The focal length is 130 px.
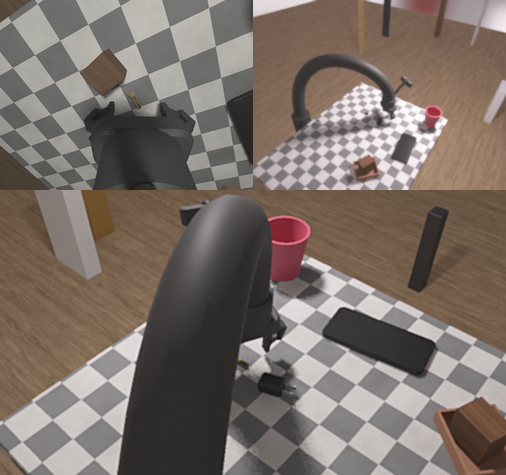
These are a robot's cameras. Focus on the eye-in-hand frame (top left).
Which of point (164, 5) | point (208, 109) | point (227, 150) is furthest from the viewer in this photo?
point (227, 150)

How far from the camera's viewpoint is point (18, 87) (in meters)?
0.207

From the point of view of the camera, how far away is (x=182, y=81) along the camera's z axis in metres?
0.184

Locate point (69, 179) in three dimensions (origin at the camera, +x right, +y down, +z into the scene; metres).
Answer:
(-0.133, 0.197, 0.303)

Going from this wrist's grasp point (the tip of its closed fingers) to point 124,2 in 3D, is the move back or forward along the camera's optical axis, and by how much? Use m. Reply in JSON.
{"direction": "back", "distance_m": 0.039}

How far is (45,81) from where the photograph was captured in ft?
0.652

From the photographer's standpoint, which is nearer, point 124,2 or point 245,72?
point 124,2

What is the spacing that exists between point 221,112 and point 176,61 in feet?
0.366

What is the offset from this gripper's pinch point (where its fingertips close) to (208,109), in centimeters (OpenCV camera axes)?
(11.1, 0.7, 1.3)

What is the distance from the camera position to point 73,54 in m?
0.178

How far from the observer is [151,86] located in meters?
0.191

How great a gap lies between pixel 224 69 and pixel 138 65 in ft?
0.373

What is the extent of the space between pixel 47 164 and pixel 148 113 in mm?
254

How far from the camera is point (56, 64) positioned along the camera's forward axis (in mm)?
186

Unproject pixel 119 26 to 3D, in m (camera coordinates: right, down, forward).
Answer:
(-0.009, -0.084, 0.160)

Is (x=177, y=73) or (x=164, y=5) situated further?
(x=177, y=73)

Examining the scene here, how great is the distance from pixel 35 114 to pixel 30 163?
0.142 meters

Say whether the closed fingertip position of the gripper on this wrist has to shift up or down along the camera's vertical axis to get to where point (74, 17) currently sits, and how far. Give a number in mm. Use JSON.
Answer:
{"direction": "up", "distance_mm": 110}

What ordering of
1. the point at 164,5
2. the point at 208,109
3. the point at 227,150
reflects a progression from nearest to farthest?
the point at 164,5, the point at 208,109, the point at 227,150

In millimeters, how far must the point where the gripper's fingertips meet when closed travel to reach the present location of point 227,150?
190

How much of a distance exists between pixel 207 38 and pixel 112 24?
11.7 centimetres

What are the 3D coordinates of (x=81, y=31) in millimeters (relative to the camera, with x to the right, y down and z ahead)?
(-57, -80, 165)

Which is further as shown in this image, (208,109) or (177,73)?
(208,109)

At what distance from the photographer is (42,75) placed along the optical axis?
195mm

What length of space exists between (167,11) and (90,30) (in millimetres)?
95

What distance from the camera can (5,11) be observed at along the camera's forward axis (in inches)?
37.46

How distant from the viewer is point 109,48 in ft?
0.563
